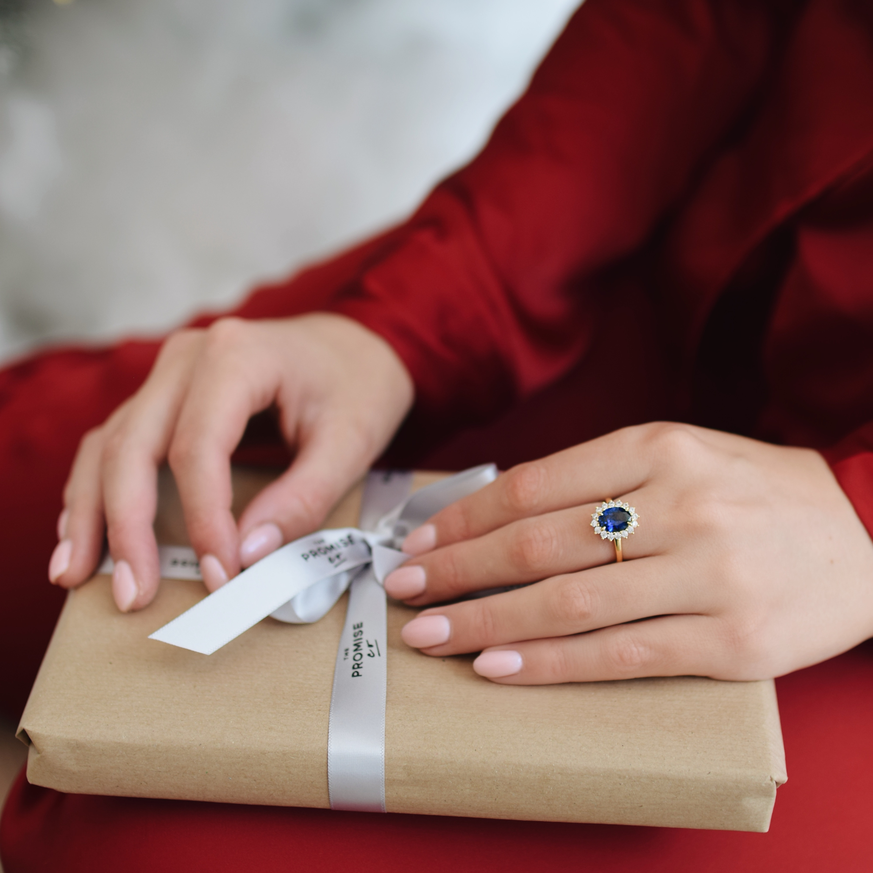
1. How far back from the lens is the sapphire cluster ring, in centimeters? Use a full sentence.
The sapphire cluster ring appears at a camera distance of 34.5 centimeters.
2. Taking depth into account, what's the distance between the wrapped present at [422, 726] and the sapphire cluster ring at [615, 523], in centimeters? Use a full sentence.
The estimated distance from the sapphire cluster ring at [615, 523] to the wrapped present at [422, 726] is 8.1 centimeters.
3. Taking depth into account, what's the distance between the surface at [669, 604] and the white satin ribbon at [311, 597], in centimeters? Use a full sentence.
The direct distance between the surface at [669, 604] and the white satin ribbon at [311, 597] works out to 10.9 centimeters.
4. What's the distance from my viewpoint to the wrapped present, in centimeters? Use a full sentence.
The wrapped present has a depth from the camera of 33.2 centimeters.
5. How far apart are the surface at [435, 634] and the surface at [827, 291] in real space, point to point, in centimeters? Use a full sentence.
The distance separating the surface at [435, 634] and the surface at [827, 291] is roughly 18.1 centimeters.
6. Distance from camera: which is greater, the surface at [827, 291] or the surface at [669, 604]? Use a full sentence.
Between the surface at [827, 291] and the surface at [669, 604], the object deeper in the scene is the surface at [827, 291].
